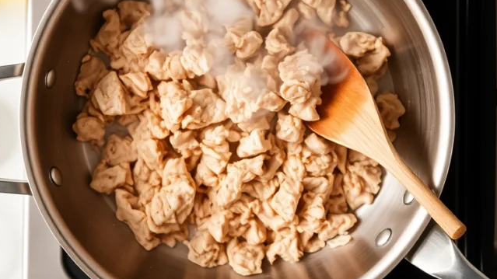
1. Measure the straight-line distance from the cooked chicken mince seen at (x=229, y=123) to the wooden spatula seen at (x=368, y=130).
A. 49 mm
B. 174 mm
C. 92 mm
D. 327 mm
C
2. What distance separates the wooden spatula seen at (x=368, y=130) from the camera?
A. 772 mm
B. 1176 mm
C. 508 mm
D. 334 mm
C
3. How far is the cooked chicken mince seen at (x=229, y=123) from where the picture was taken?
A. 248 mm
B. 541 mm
B
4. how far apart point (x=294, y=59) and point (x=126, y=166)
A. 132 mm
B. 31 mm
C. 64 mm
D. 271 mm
A
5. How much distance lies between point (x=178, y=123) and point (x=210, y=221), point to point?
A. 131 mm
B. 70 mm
B
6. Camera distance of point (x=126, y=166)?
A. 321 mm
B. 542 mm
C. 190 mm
B
